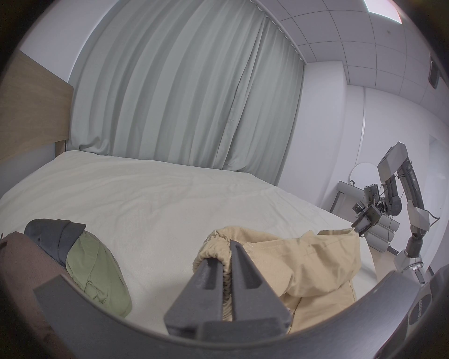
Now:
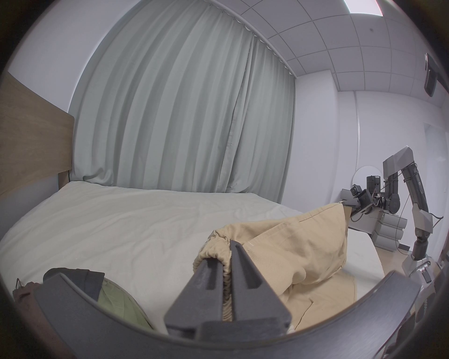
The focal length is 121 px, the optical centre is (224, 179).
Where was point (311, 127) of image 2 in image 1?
[315, 115]
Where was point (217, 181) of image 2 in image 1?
[215, 156]
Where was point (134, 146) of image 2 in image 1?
[132, 116]
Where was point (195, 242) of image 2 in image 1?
[185, 206]
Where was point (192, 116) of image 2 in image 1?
[193, 88]
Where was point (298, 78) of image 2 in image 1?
[308, 65]
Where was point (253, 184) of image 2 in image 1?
[251, 164]
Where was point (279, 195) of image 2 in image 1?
[277, 177]
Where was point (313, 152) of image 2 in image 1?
[314, 139]
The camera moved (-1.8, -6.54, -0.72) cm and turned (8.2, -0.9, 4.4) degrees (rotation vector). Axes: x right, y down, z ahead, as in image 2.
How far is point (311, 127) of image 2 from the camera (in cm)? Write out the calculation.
In image 1: (315, 115)
Lens distortion: too large to triangulate
Depth by eye ≈ 178.8 cm
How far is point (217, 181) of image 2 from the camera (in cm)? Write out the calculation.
In image 1: (215, 156)
Lens distortion: small
Corrected for the turn = (215, 156) rotated by (-8.2, 0.9, -4.4) degrees = (216, 174)
Parallax in y = 174 - 181 = -7 px, too small to triangulate
Depth by eye ≈ 134.0 cm
